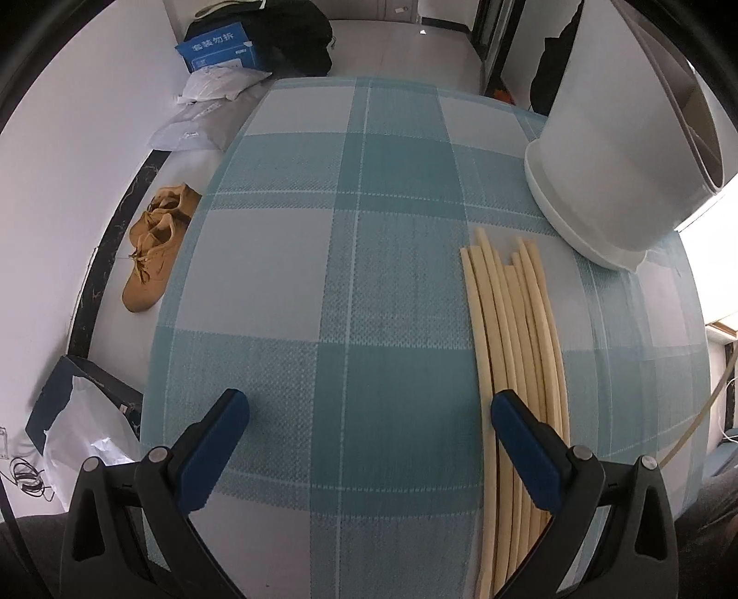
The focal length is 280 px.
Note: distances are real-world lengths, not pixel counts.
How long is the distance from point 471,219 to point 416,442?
11.7 centimetres

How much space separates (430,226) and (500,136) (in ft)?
0.400

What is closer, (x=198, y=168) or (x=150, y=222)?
(x=150, y=222)

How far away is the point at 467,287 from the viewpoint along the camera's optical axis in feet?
0.428

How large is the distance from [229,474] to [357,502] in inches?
2.23

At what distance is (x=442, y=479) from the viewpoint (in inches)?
4.07

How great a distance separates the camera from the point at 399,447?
0.108 metres

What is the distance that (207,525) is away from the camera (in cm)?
9.0

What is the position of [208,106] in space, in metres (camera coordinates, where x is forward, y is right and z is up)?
(0.633, -0.522, 0.679)

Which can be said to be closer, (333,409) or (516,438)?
(516,438)

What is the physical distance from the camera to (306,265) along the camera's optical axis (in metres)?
0.131

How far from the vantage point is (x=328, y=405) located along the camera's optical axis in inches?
4.42

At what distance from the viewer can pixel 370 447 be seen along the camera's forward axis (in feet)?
0.353

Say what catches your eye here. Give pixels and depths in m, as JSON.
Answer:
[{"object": "tablecloth", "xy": [323, 277], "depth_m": 0.130}]

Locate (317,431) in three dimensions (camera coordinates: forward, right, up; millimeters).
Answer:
(109, -21, -48)

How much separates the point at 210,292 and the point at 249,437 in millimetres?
72

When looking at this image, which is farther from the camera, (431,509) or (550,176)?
(550,176)

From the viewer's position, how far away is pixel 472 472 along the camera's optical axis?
104 millimetres
